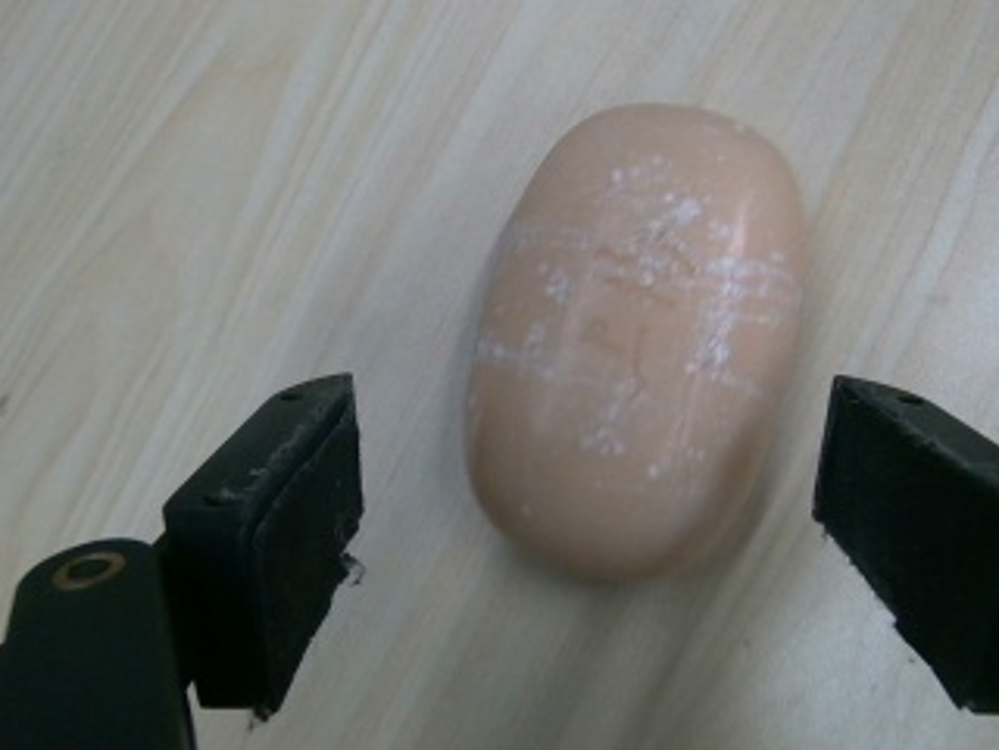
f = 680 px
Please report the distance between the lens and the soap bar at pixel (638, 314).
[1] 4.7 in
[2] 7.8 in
1

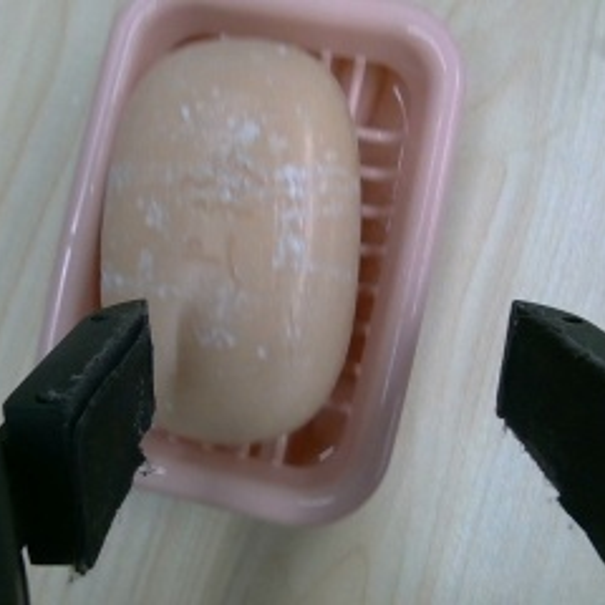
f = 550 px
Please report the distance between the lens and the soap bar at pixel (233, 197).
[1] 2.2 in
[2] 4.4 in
2

